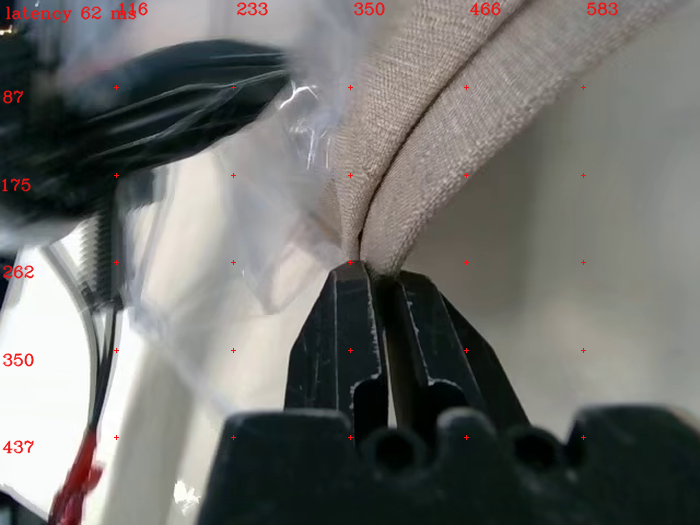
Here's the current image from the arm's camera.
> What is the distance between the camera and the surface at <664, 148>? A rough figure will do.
I'd say 16 centimeters.
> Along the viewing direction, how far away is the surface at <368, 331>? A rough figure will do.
It's 7 centimeters away.
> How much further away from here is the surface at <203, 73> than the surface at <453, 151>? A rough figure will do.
Depth difference is 5 centimeters.
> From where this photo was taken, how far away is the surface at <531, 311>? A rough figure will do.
Around 17 centimeters.
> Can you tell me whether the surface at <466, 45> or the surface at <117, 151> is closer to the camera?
The surface at <466, 45> is closest.
